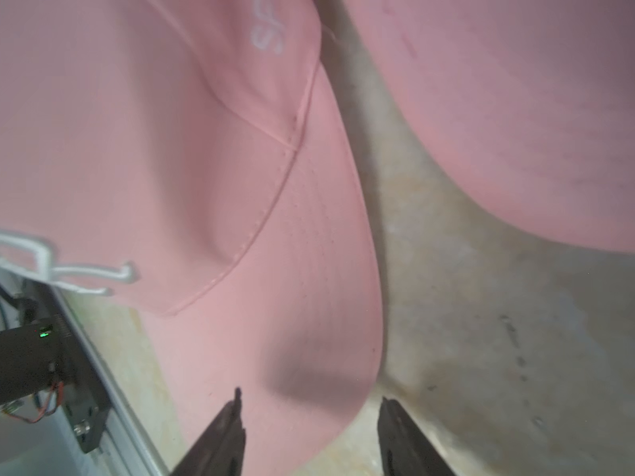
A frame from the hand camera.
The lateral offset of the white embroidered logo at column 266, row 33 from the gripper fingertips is 1.6 cm left.
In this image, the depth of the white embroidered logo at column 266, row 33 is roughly 8.7 cm.
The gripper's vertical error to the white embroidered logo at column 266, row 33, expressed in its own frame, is 10.9 cm up.
